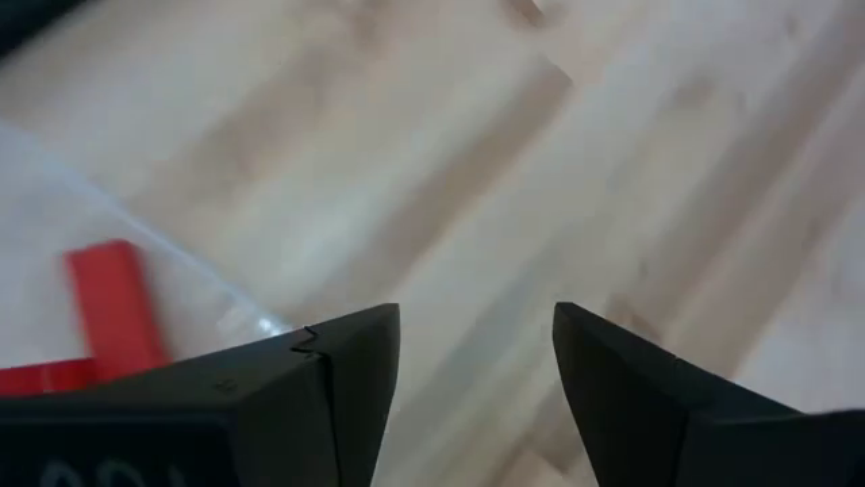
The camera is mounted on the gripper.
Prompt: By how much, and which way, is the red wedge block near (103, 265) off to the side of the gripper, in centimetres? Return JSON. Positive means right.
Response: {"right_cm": -15.9}

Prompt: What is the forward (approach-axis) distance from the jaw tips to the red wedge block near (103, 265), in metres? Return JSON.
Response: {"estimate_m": 0.082}

